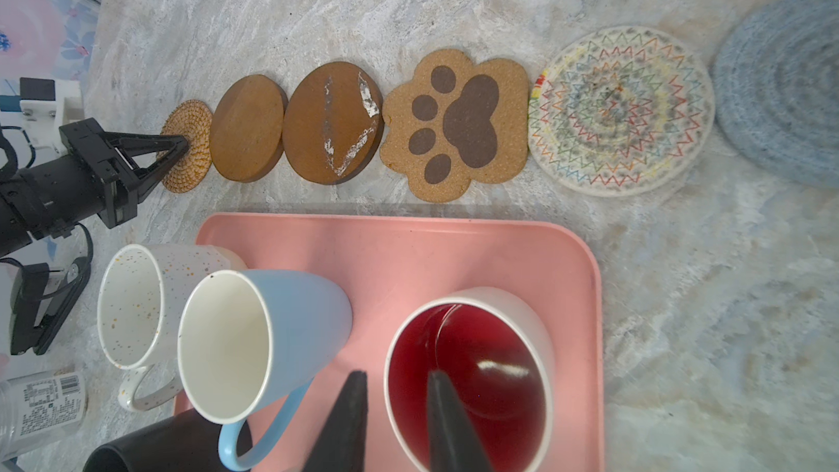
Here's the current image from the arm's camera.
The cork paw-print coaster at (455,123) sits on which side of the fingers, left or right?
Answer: right
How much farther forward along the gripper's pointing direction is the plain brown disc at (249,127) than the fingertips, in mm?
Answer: 303 millimeters
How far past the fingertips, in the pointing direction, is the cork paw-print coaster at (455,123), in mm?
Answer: 215 millimeters
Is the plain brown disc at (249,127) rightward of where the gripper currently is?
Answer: no
